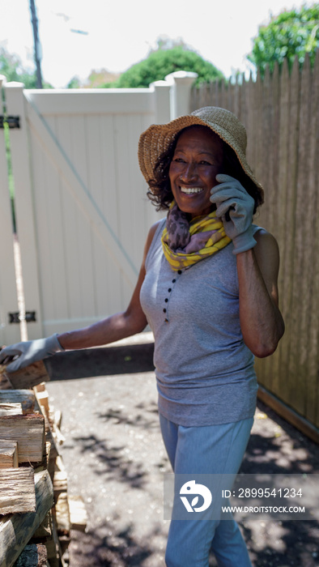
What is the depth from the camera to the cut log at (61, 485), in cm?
228.1
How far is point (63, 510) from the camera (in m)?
2.32
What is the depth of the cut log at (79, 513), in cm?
257.4
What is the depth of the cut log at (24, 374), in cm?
206.4
